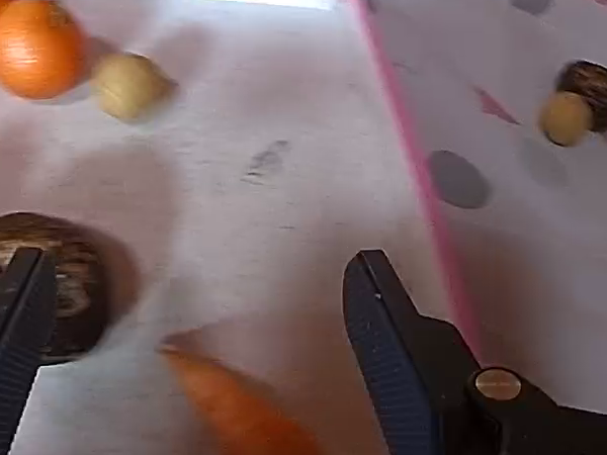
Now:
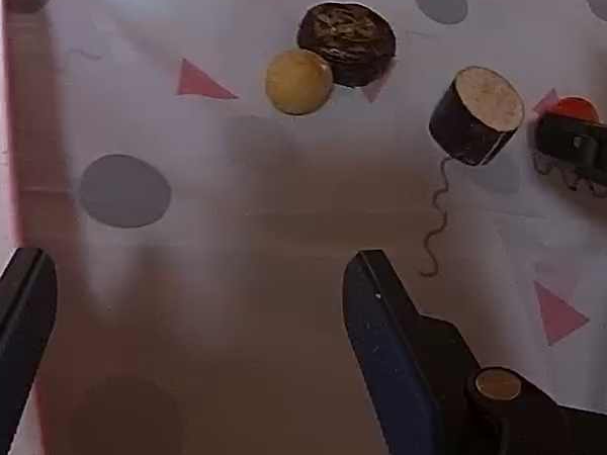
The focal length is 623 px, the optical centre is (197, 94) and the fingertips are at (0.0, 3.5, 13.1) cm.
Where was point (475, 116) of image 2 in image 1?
out of view
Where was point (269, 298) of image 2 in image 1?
[562, 278]
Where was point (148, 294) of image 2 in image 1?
[484, 262]
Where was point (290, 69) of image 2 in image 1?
[566, 107]
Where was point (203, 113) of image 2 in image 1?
[501, 131]
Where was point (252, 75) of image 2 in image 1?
[528, 108]
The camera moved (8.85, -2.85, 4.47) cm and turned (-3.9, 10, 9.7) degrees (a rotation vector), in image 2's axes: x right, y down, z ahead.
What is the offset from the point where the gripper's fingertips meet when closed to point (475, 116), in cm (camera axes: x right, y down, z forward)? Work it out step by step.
In image 1: out of view, so can't triangulate
Estimated depth ≈ 22.8 cm
Right of the camera ≈ 11.0 cm
Down from the camera ≈ 0.9 cm
Offset = (right, down, depth) - fingertips = (11.0, 0.9, 22.8) - (0.0, 3.5, 13.1) = (11.0, -2.6, 9.7) cm
Would closing now pinch that exact spot? no
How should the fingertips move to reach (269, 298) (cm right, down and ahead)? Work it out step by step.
In image 1: (562, 278)
Lens distortion: too large to triangulate
Estimated depth ≈ 18.3 cm
Right of the camera ≈ 2.2 cm
Down from the camera ≈ 6.3 cm
Offset = (right, down, depth) - fingertips = (2.2, 6.3, 18.3) - (0.0, 3.5, 13.1) = (2.2, 2.8, 5.2) cm
Would closing now pinch that exact spot? no
